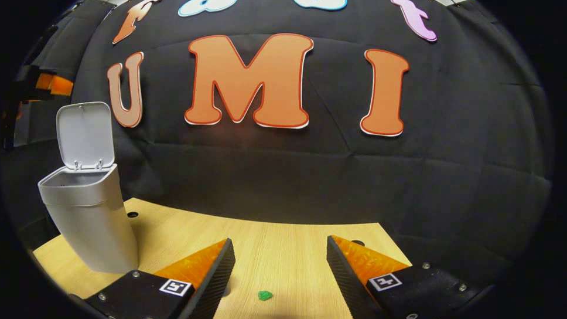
- What's the straight distance from the spot at pixel [284, 249] over to the spot at pixel [399, 107]?
Options: 583 millimetres | 857 millimetres | 396 millimetres
- 583 millimetres
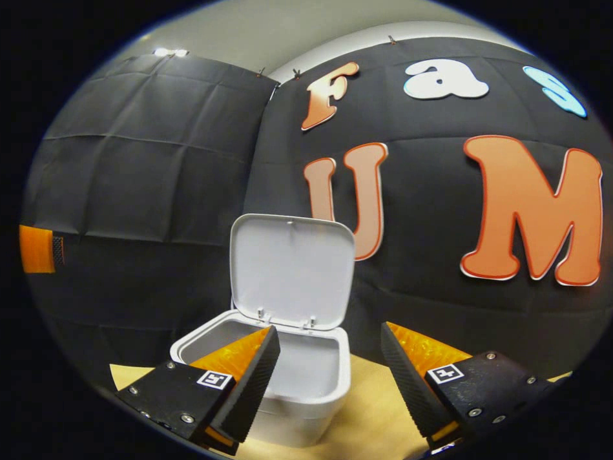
- What's the straight distance from the spot at pixel [210, 179] over to the spot at pixel [258, 296]?
Options: 664 millimetres | 395 millimetres | 234 millimetres
- 664 millimetres
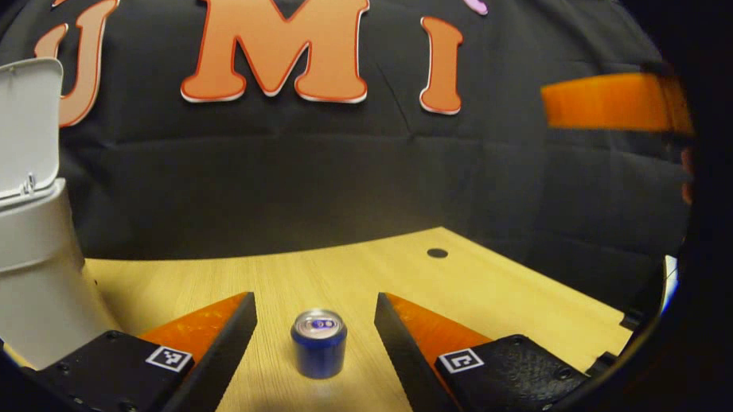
- What's the straight distance from the spot at pixel [185, 165] over to the spot at pixel [415, 214]?
Options: 122 millimetres | 268 millimetres | 587 millimetres | 56 millimetres
- 587 millimetres
